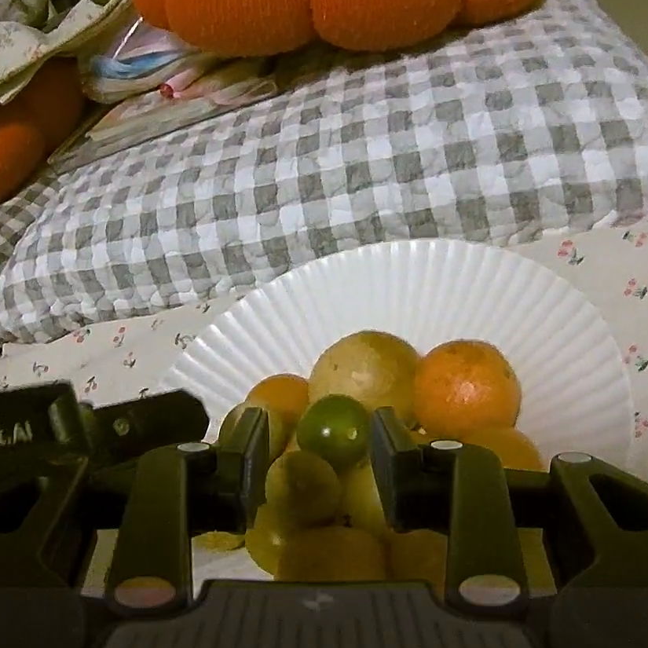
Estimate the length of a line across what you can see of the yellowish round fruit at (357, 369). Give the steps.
Real span: about 4.1 cm
Edge pixels: (315, 362), (413, 380)
Span in pixels = sqrt((413 - 315)^2 + (380 - 362)^2) = 100 px
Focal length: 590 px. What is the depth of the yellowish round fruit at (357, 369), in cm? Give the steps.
Distance = focal length * real span / span in pixels = 590 * 4.1 / 100 = 24.2 cm
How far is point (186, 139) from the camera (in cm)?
45.4
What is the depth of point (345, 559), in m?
0.164
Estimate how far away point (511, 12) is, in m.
0.414
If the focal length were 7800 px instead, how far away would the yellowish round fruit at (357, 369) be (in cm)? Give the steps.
Distance = focal length * real span / span in pixels = 7800 * 4.1 / 100 = 319.8 cm
